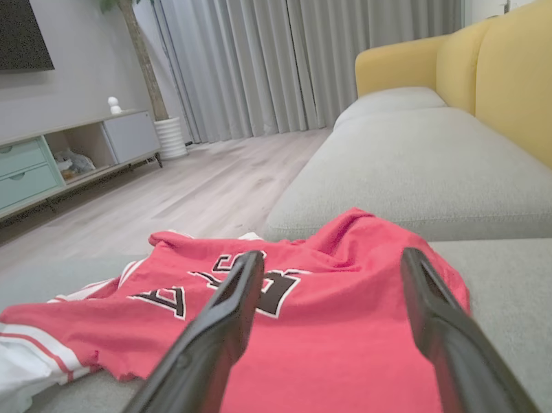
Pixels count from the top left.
<question>Of the jersey at pixel 314,344 and point 491,175, which lies nearer to the camera? Answer in a sentence.</question>
<answer>The jersey at pixel 314,344 is closer to the camera.</answer>
<question>distance from the jersey at pixel 314,344 to point 421,164? Tell me briefly.</question>
<answer>Around 0.512 meters, point to point.</answer>
<question>Work out how far point 131,55 is from point 491,175. Answer in a sentence.</question>
<answer>I get 3.573 meters.</answer>
<question>Kindly provide the distance between point 288,41 and point 167,368. Answer in a sentence.</question>
<answer>The distance is about 3.744 meters.</answer>
<question>What's nearer the camera in this picture, point 131,55 or point 167,368? Answer in a sentence.</question>
<answer>Point 167,368 sits closer.</answer>
<question>How much further from the lens than point 306,350 is point 288,41? Tell me briefly.</question>
<answer>About 3.203 meters further away.</answer>
<question>How far away from the viewer does point 346,312 sit? Answer in a sentence.</question>
<answer>The depth is 0.255 meters.</answer>
<question>Depth reading at point 421,164? Tell me briefly.</question>
<answer>0.643 meters from the camera.</answer>
